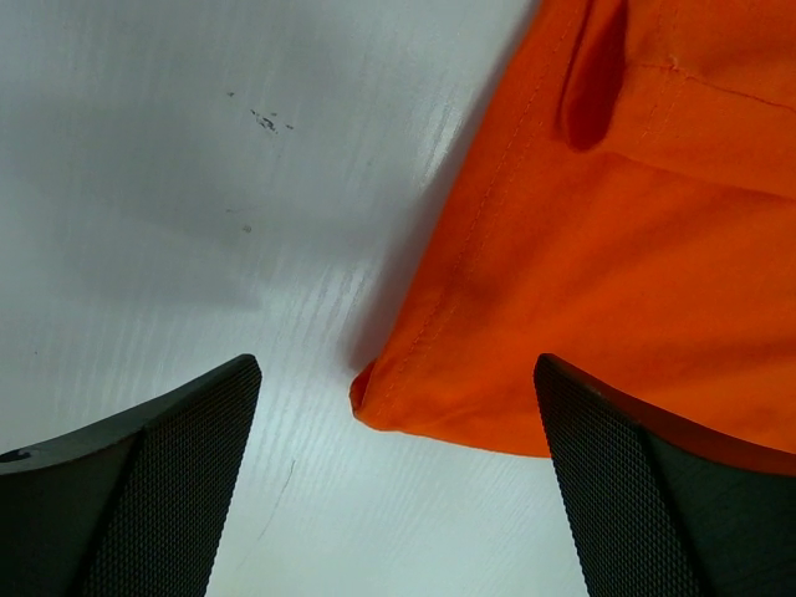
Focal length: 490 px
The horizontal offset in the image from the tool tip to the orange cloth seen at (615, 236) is 85 mm right.
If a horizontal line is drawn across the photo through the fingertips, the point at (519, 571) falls below it.
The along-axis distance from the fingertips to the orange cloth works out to 52 mm.
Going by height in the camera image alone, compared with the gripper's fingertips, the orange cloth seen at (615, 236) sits higher.
